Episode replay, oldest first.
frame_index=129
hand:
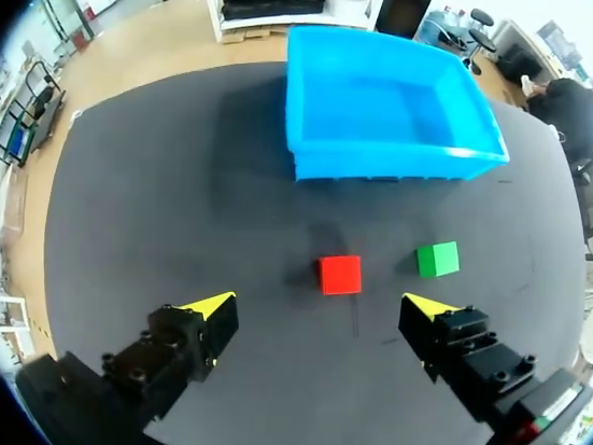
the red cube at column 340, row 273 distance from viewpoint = 6.7 inches
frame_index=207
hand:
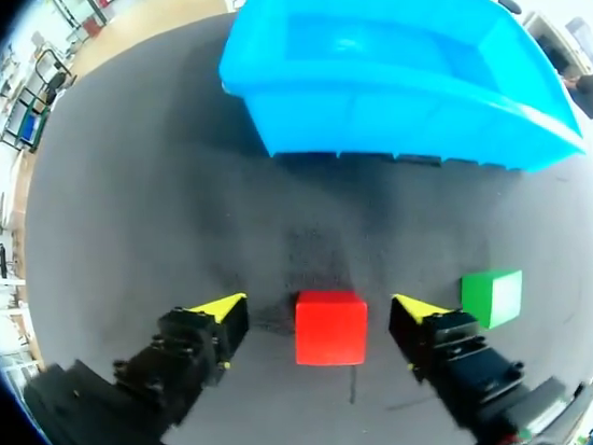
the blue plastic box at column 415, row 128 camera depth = 3.4 inches
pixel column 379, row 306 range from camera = 4.3 inches
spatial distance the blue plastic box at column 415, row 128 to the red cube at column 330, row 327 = 3.7 inches
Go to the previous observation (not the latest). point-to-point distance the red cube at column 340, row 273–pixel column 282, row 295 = 2.3 inches
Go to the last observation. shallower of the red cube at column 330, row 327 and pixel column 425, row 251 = the red cube at column 330, row 327
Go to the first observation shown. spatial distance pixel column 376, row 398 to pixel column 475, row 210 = 9.6 inches
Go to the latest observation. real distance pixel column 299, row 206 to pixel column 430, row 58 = 6.6 inches
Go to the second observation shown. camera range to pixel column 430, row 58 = 5.0 inches
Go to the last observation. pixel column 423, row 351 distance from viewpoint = 2.4 inches
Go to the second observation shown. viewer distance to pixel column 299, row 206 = 4.8 inches
